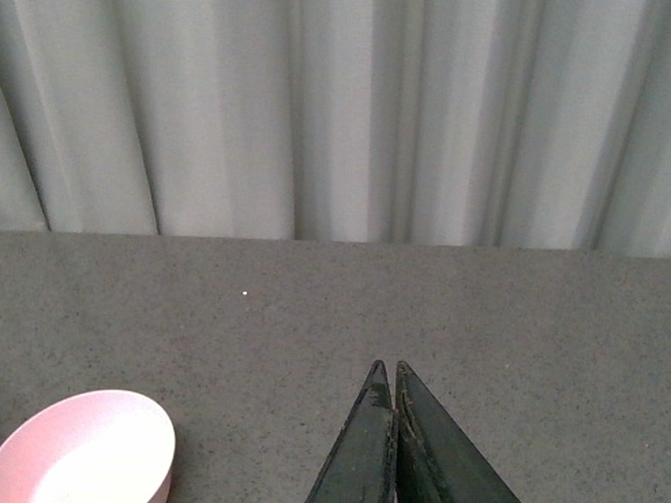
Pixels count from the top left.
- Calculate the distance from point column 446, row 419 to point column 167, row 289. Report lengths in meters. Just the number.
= 0.547
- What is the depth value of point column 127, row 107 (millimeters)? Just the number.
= 606
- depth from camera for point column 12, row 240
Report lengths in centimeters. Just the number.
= 67.9
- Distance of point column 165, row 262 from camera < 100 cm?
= Yes.
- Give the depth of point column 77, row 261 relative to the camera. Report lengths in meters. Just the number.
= 0.640
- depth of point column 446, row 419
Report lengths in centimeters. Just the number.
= 8.3
